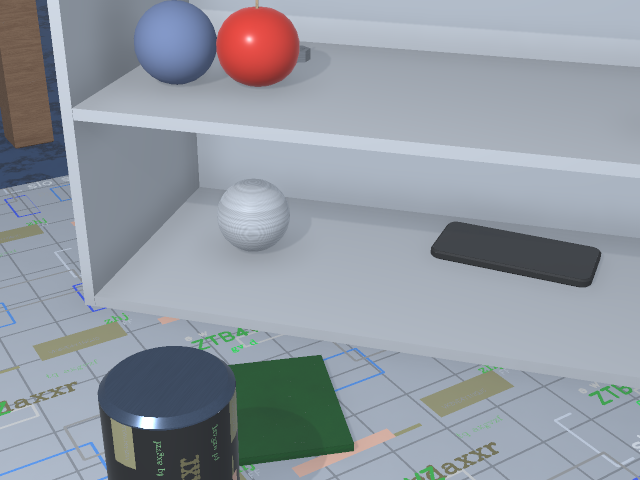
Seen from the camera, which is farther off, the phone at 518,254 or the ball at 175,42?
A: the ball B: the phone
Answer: B
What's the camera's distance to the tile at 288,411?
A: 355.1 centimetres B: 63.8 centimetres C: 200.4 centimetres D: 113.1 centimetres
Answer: B
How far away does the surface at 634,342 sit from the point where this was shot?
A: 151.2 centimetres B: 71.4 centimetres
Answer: B
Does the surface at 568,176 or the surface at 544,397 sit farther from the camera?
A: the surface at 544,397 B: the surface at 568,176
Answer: B
